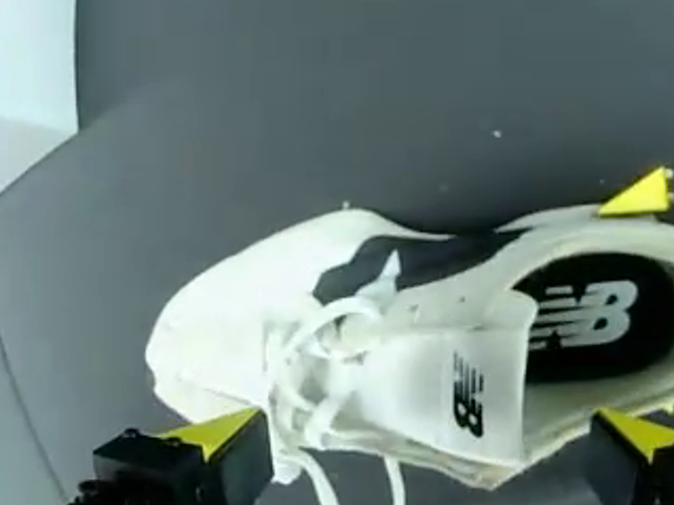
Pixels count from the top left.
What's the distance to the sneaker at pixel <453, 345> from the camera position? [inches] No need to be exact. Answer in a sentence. The sneaker at pixel <453, 345> has a depth from the camera of 5 in.
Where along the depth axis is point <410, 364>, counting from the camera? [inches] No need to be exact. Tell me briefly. The distance from the camera to point <410, 364> is 5 in.
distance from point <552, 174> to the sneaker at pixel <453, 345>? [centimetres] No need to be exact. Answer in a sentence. In the real scene, point <552, 174> and the sneaker at pixel <453, 345> are separated by 14 cm, point to point.
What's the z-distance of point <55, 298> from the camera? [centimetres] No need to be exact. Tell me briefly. Point <55, 298> has a depth from the camera of 31 cm.
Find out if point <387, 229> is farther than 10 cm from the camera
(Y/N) Y
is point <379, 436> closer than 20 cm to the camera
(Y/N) Y
